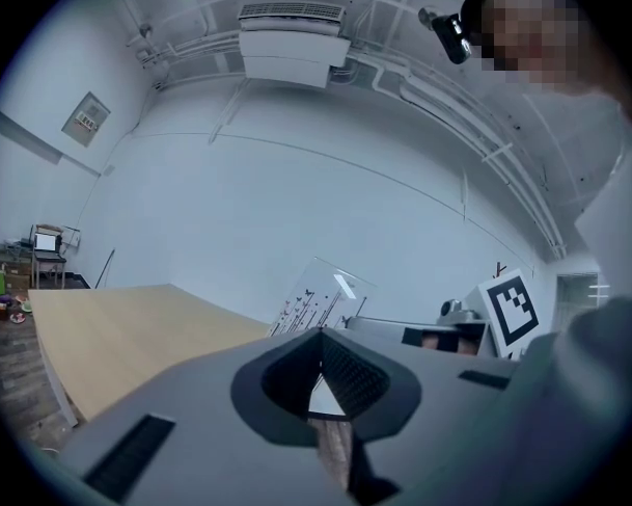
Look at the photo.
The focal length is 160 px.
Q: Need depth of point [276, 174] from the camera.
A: Looks like 108.1 cm.
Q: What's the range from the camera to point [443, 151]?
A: It's 125.4 cm away.
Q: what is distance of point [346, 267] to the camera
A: Point [346, 267] sits about 106.2 cm away.
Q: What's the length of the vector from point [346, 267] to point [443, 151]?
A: I'd say 173.1 cm.
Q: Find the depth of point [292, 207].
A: Depth: 106.8 cm.
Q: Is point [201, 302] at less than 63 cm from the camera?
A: no
